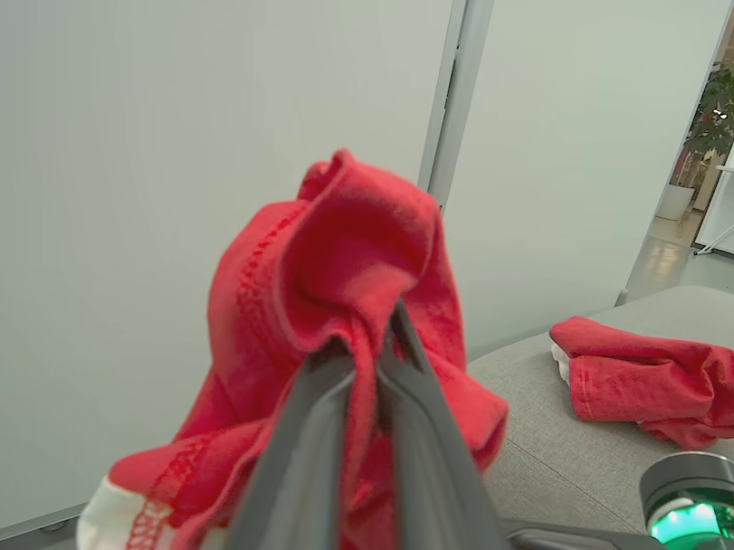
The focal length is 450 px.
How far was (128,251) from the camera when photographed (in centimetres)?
49.1

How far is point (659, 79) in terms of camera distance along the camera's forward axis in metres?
1.08

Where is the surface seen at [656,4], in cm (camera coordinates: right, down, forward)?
(63.0, -58.8, 95.6)

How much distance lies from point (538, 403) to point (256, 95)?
484mm

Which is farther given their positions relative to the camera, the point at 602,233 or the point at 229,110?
the point at 602,233

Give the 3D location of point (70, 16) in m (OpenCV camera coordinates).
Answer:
(-0.267, -0.234, 0.382)

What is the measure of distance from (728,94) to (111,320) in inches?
181.26

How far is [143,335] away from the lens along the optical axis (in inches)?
21.11

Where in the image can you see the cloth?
[334,268]

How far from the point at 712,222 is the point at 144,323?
4.11 meters

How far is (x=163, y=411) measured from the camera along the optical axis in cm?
58.9

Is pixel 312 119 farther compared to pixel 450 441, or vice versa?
pixel 312 119

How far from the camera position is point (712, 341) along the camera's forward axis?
71.0 centimetres

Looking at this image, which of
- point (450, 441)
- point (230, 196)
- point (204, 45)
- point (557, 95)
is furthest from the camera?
point (557, 95)

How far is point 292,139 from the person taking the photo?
0.57 meters

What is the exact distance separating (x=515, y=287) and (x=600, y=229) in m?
0.34

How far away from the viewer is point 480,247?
2.945 ft

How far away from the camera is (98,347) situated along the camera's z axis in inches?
19.97
